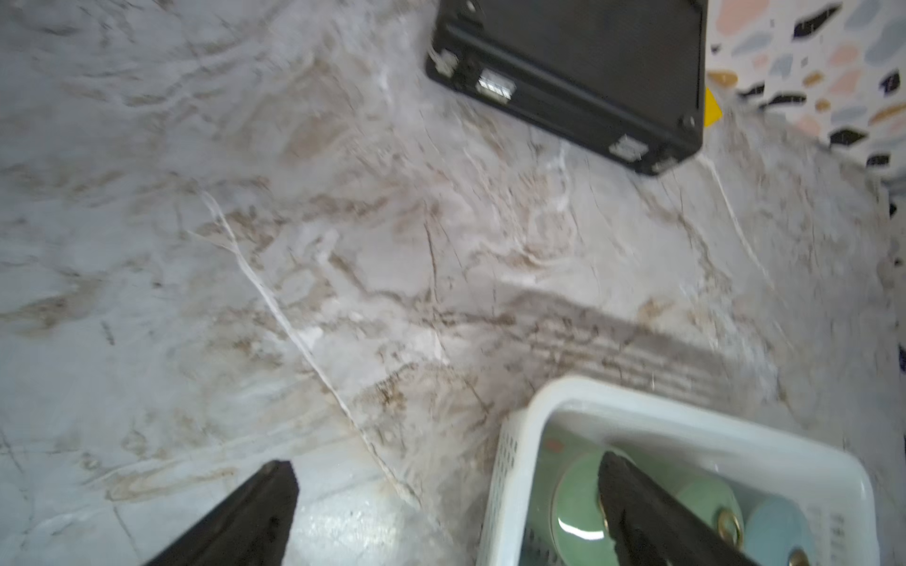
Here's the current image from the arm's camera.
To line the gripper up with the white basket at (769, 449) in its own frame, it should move 25.2 centimetres right and 12.5 centimetres down.
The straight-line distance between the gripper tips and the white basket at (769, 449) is 30.1 centimetres.
